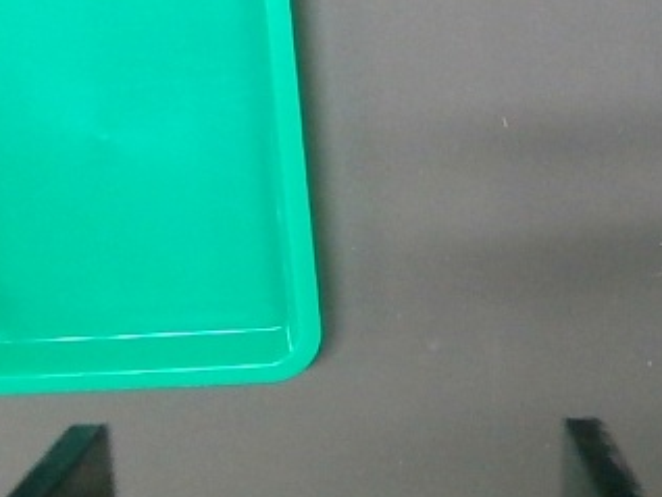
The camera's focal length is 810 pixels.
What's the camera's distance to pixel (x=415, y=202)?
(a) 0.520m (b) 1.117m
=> a
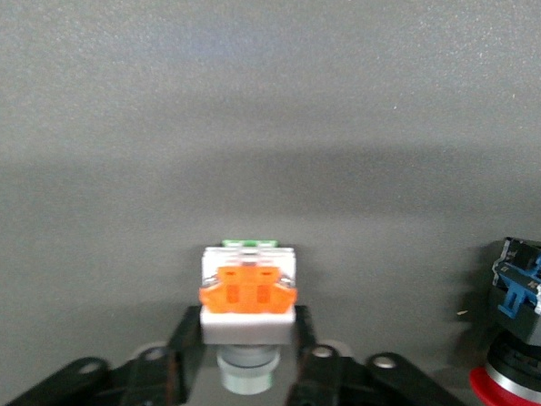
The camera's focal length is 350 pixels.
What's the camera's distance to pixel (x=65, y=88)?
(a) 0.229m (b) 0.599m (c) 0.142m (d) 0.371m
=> c
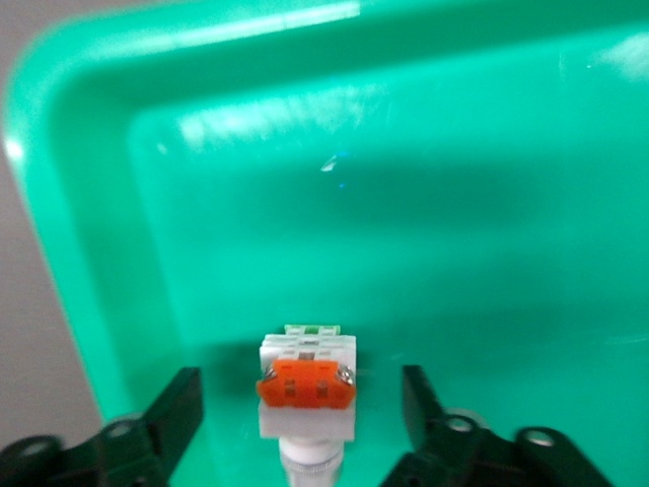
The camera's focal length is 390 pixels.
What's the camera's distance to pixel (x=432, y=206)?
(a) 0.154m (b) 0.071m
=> a
